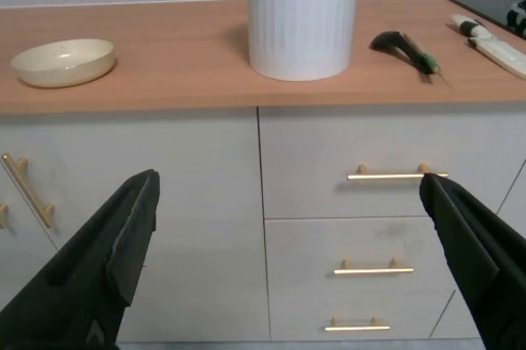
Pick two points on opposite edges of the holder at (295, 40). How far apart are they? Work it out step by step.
Actual size ≈ 14.2 cm
Edges: (248, 40), (351, 40)
Size in the image = 351 − 248 = 103 px
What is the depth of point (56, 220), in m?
0.606
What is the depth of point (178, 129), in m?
0.479
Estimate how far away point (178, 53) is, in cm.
52.4
